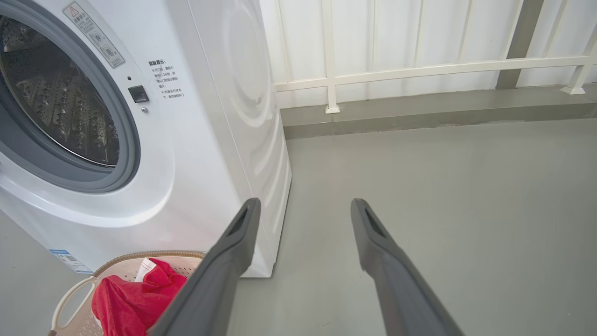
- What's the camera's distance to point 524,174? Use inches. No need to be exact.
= 30
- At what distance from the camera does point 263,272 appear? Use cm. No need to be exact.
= 56
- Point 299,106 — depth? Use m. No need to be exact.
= 1.39
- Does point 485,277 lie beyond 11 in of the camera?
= yes
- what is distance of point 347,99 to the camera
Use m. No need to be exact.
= 1.38
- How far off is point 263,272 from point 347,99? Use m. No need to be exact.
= 1.17
